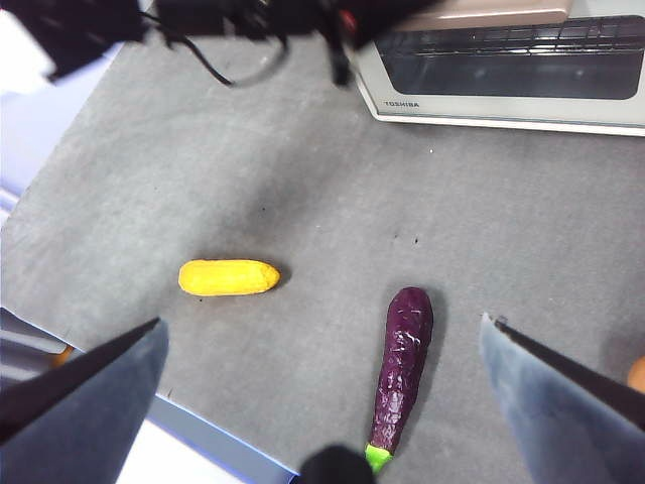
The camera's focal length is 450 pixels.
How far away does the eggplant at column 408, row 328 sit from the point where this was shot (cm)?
About 40.1 cm.
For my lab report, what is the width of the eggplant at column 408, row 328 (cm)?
Looks like 3.5 cm.
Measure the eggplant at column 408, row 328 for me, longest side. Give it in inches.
About 5.9 in.
